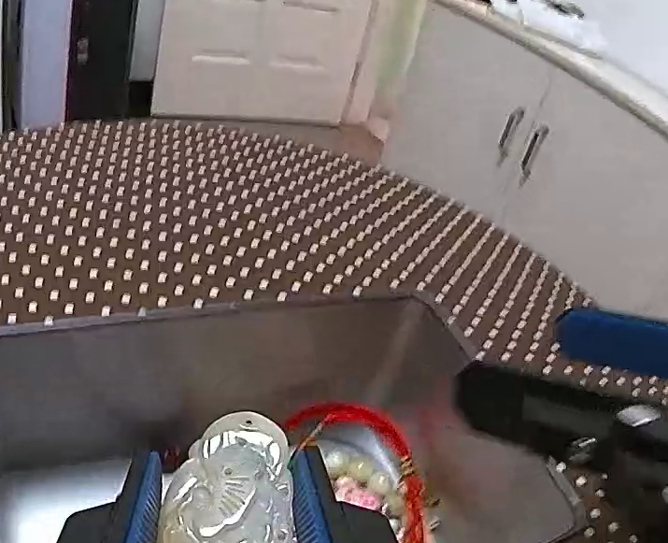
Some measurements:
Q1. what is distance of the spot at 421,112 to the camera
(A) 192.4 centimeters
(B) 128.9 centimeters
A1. B

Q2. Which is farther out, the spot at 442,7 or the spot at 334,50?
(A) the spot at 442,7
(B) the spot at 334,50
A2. B

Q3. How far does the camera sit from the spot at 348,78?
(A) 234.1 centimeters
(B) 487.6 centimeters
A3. A

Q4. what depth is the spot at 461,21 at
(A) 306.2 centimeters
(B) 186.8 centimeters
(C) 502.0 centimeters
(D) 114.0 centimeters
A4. D

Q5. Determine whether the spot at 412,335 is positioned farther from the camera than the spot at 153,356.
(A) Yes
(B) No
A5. A

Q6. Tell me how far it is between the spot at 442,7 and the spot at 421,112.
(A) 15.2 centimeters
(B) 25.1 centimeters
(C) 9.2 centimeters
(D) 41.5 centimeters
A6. B

